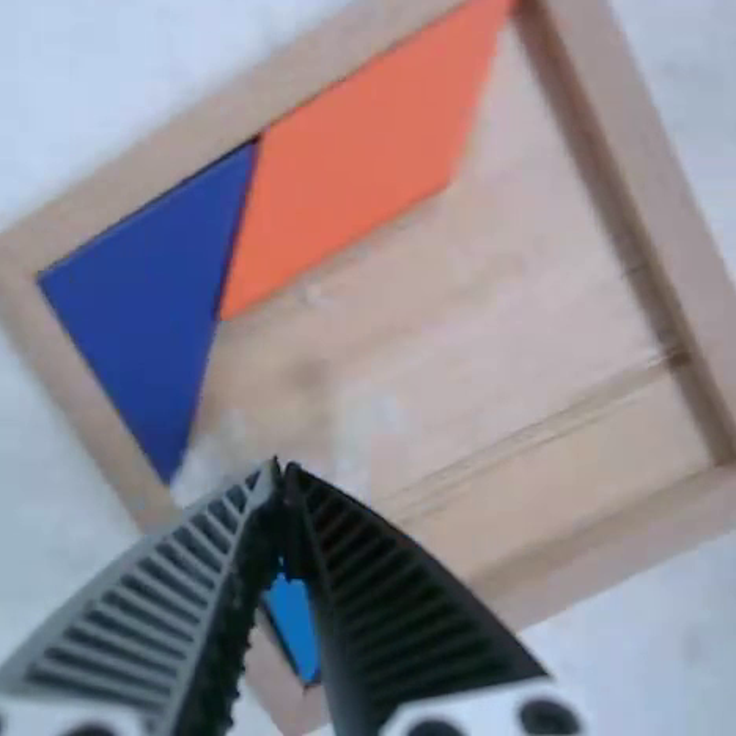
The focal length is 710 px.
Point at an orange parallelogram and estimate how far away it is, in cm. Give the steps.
Position in the image: (375, 145)
Opposite edges: (330, 88), (406, 208)
Apparent size = sqrt((406 - 330)**2 + (208 - 88)**2) = 142 px
Real size ~ 2.3 cm
Depth = focal length * real size / apparent size = 710 * 2.3 / 142 = 11.5 cm
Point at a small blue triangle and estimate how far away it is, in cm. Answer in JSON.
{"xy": [134, 296], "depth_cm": 12.8}
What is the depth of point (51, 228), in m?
0.128
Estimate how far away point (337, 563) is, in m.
0.104
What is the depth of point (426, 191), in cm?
12.2
